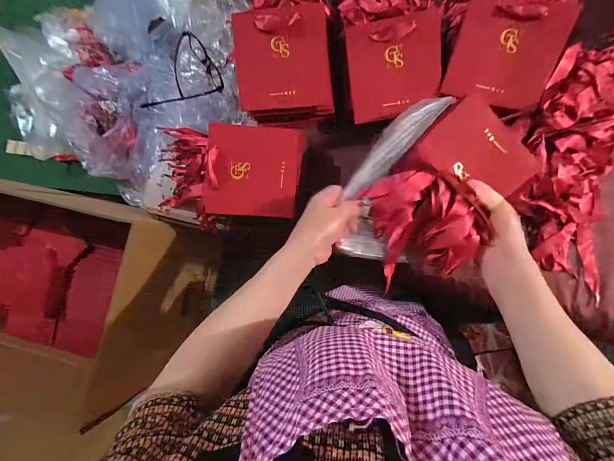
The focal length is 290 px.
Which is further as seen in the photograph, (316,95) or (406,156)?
(316,95)

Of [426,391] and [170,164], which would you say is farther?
[170,164]

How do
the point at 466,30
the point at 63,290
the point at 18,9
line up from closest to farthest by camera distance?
the point at 466,30 → the point at 63,290 → the point at 18,9

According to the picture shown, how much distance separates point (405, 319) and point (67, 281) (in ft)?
2.693

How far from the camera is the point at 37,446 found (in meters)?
1.171

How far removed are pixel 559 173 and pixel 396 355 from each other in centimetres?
43.0

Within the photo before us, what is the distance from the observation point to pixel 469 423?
0.174m

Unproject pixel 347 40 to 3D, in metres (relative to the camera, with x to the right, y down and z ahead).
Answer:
(0.062, -0.289, 0.441)

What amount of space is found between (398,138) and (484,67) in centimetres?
20.4

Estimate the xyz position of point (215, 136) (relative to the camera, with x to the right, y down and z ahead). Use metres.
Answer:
(-0.141, -0.144, 0.445)

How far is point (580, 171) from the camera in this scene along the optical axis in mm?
461

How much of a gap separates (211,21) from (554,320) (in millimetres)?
711

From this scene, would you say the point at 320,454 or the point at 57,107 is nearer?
the point at 320,454

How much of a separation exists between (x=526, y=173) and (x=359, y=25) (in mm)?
318

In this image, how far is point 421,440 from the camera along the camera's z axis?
182mm

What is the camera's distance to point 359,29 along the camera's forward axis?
0.435 meters

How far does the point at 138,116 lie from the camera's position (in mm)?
543

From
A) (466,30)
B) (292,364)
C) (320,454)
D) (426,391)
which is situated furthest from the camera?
(466,30)

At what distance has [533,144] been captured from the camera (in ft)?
1.487

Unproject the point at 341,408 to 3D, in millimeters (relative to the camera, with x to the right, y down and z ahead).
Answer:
(20, 103, 168)

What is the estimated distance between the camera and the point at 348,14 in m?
0.433

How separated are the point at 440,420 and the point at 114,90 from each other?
2.486 ft

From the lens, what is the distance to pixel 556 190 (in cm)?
46.0
